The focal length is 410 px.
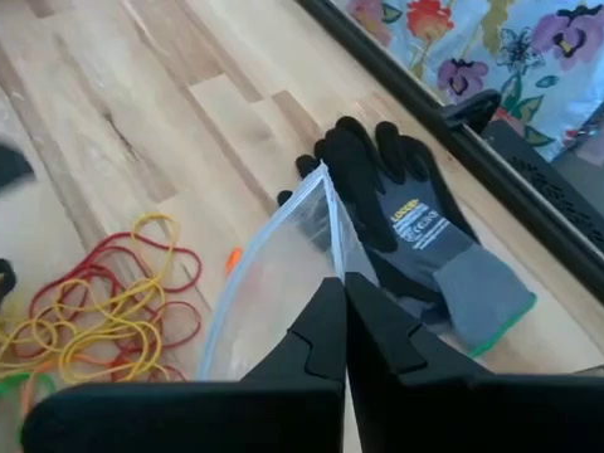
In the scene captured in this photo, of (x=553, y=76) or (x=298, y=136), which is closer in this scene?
(x=298, y=136)

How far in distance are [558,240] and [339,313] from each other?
1.159ft

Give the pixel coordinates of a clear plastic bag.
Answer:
(274,272)

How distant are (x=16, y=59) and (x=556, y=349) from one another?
0.558 metres

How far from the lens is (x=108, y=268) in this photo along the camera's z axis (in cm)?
31.2

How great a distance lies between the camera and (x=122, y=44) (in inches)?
16.85

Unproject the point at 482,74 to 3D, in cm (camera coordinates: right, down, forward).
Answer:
(52.5, -44.1, 118.0)

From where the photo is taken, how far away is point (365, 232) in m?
0.340

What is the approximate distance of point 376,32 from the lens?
144.2 cm

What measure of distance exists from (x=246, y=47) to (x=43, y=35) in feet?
0.685

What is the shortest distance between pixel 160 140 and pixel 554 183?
53.6cm

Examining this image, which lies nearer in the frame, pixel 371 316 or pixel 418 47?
pixel 371 316

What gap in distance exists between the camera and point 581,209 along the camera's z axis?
1.856ft

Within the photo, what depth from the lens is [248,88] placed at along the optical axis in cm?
42.0

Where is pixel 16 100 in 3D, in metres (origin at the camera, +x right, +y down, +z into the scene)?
(-0.265, -0.118, 0.377)

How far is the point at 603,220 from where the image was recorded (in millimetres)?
560

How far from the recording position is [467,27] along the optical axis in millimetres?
1150

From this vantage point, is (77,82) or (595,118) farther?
(595,118)
